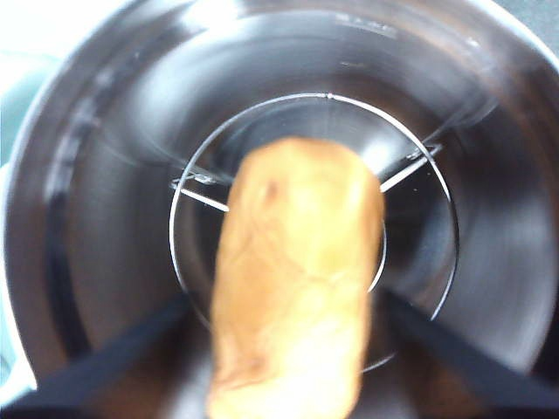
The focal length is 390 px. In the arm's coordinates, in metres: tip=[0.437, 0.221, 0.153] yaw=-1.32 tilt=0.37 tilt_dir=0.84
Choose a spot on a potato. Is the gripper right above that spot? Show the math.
Potato: at (295, 289)
Spot straight below the gripper: (289, 302)
Error right in the picture ≈ 0.006 m
Error up in the picture ≈ 0.012 m
Picture right, in the arm's axes = (cos(yaw), sin(yaw)) = (cos(-1.32), sin(-1.32)) = (0.248, -0.969)
Picture up, in the arm's axes = (-sin(yaw), cos(yaw)) = (0.969, 0.248)
Move = error right · picture right + error up · picture up = 0.006 · (0.248, -0.969) + 0.012 · (0.969, 0.248) = (0.013, -0.003) m
New position = tip + move = (0.437, 0.221) + (0.013, -0.003) = (0.450, 0.218) m
Distance to move = √(0.013² + (-0.003)²) = 0.013 m
Lined up (within 0.02 m)? 0.013 < 0.02, so yes
